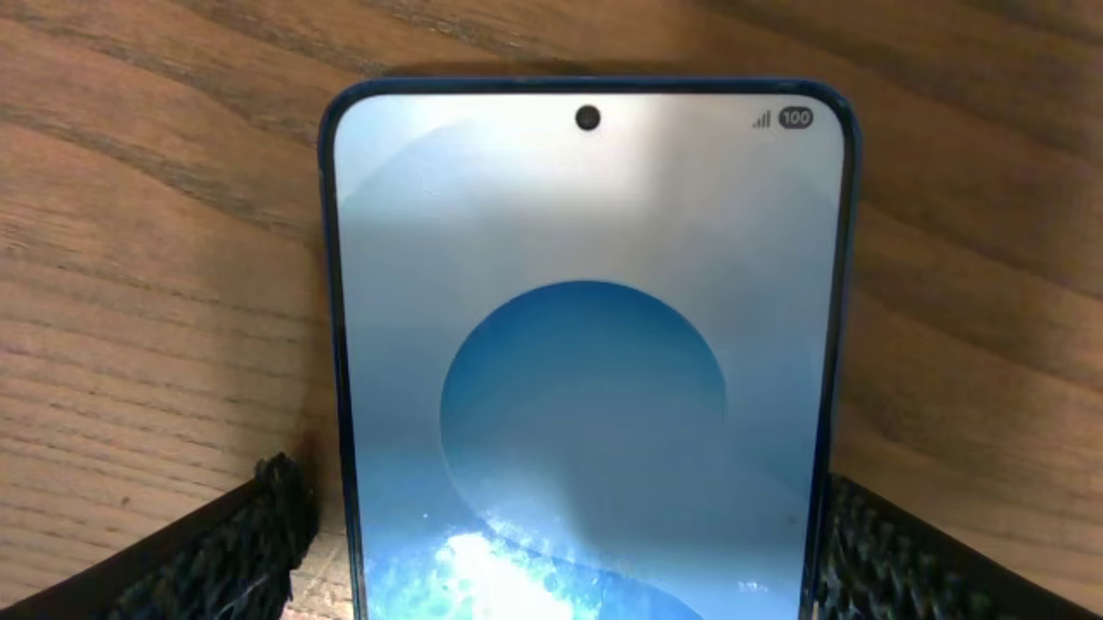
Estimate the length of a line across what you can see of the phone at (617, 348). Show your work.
True size ≈ 7.9 cm
Opposite edges: (335, 348), (838, 348)
Size in the image = 838 - 335 = 503 px
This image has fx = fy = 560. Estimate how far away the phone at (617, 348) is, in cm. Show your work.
Depth = focal length * true size / size in the image = 560 * 7.9 / 503 = 8.8 cm
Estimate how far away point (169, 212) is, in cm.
8.8
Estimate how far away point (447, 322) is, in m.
0.086
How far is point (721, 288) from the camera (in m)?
0.085
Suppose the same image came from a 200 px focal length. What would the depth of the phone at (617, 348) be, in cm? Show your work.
Depth = focal length * true size / size in the image = 200 * 7.9 / 503 = 3.1 cm
